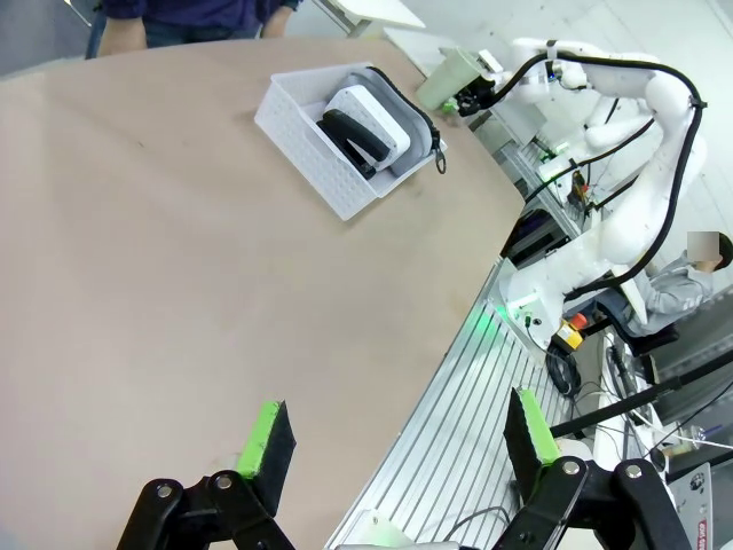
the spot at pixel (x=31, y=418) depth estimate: 8.7 in.
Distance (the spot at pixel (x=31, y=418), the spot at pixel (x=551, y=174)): 98.9 in.
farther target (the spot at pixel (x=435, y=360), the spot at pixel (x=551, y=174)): The spot at pixel (x=551, y=174).
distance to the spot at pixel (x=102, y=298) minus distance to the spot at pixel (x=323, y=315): -5.9 in.
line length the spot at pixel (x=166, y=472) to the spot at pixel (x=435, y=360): 14.2 in.
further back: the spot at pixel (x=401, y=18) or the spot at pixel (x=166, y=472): The spot at pixel (x=401, y=18).
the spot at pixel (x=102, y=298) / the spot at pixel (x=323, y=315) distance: 9.2 in.
